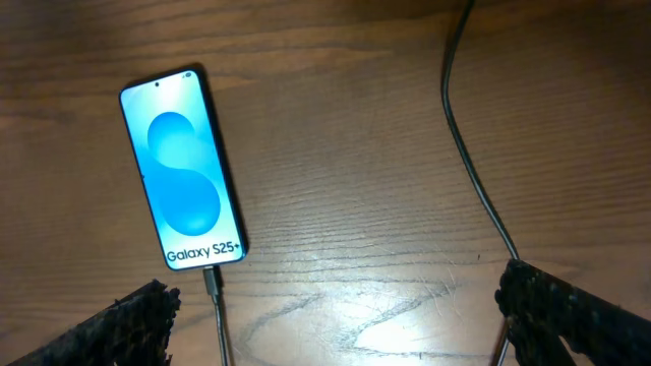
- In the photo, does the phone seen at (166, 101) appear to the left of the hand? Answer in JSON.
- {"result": true}
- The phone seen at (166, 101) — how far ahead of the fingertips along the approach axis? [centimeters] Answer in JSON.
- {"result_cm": 19.0}
